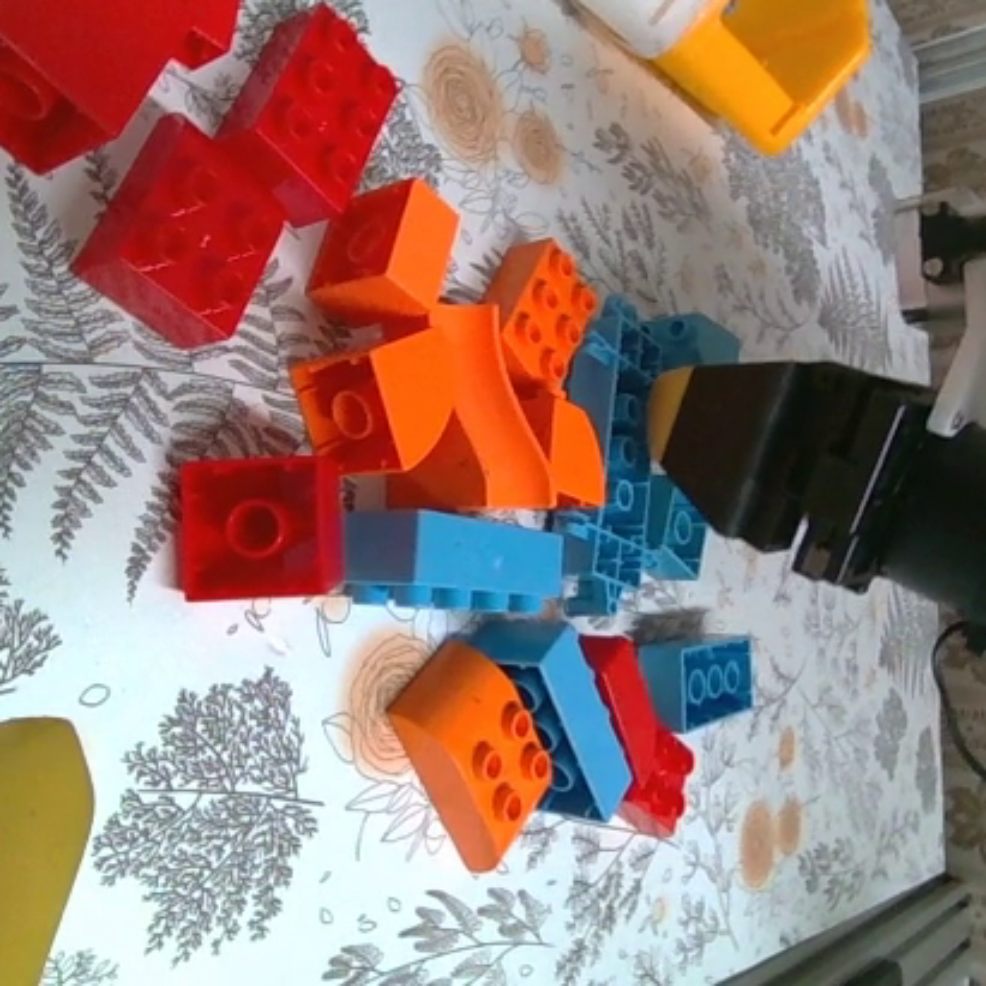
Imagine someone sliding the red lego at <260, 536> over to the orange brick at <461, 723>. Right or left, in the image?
right

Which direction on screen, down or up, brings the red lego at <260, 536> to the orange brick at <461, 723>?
down

